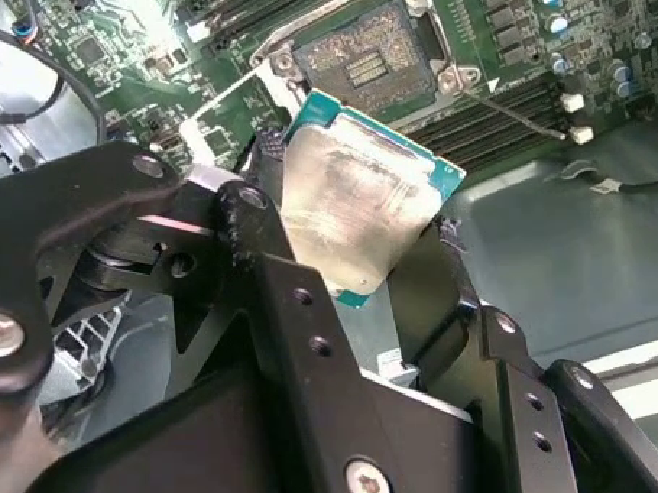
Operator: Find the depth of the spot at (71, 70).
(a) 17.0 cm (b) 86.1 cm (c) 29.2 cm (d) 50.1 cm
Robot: (c) 29.2 cm
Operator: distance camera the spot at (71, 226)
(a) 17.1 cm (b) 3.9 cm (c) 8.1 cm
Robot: (c) 8.1 cm
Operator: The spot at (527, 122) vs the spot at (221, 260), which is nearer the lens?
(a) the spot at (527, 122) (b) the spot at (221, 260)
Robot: (b) the spot at (221, 260)
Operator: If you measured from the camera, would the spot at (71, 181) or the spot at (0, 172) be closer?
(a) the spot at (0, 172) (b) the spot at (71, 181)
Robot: (b) the spot at (71, 181)
